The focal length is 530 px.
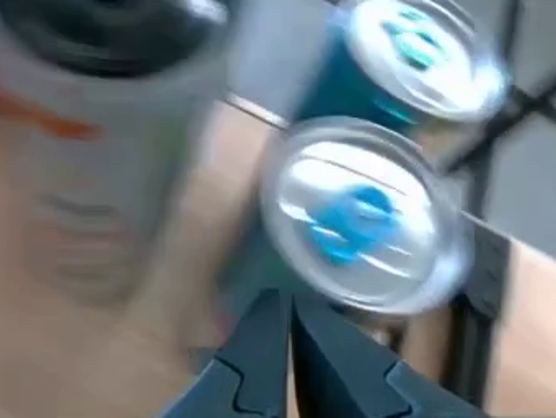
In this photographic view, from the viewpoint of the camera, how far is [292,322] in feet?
0.296

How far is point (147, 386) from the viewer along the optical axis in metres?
0.227

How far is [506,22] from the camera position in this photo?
6.878 ft

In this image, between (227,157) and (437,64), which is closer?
(437,64)

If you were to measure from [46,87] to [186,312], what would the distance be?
0.533 ft

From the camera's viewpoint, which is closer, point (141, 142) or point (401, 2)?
point (141, 142)

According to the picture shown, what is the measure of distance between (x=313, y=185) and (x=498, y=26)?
219.9cm

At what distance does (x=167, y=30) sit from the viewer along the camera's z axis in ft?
0.365

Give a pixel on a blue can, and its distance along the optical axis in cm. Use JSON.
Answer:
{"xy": [367, 234], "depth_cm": 13.4}

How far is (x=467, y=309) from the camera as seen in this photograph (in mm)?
311

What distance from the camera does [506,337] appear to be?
0.324 metres

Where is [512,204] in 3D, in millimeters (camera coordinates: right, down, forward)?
(708, -11, 1638)

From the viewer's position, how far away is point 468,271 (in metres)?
0.324

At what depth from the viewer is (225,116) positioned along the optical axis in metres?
0.301

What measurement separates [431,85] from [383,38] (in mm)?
20

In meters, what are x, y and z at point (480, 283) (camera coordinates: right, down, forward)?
(0.121, 0.045, 0.323)

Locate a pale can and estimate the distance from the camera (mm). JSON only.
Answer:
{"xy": [101, 108], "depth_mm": 105}

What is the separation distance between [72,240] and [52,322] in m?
0.074

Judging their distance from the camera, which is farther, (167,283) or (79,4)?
(167,283)
